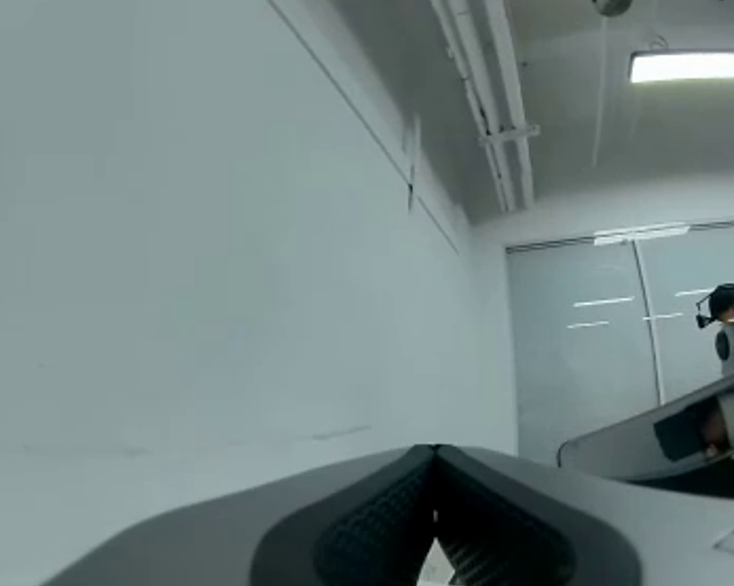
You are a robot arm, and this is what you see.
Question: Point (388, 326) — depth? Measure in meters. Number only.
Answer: 1.053

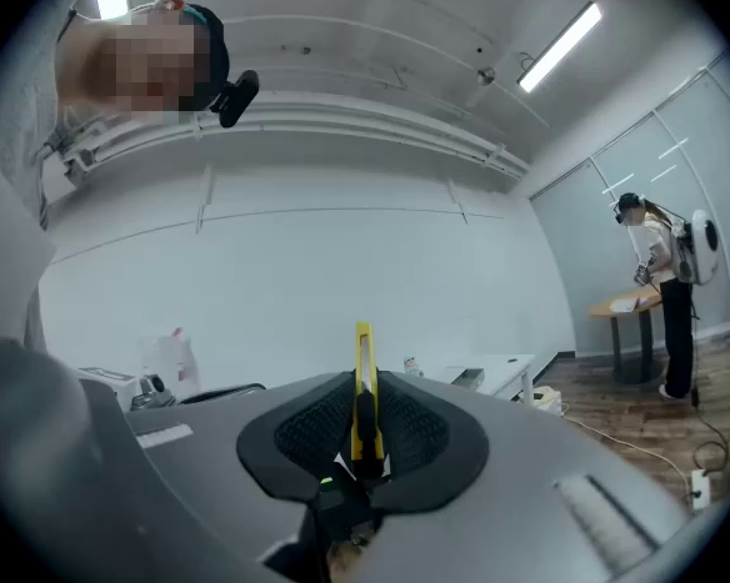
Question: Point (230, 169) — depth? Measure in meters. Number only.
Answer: 1.224

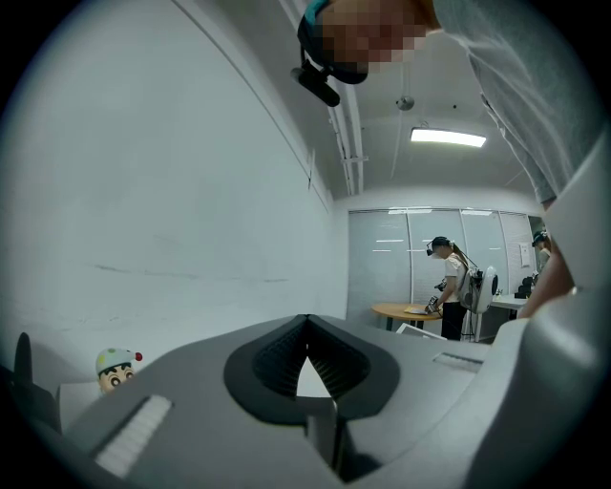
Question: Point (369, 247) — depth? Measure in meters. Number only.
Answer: 2.205

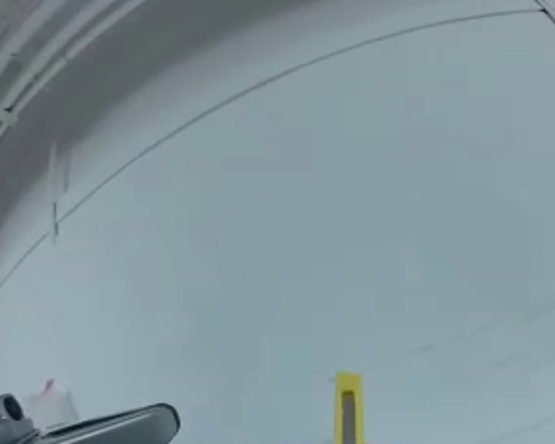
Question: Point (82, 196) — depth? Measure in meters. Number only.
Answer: 1.447

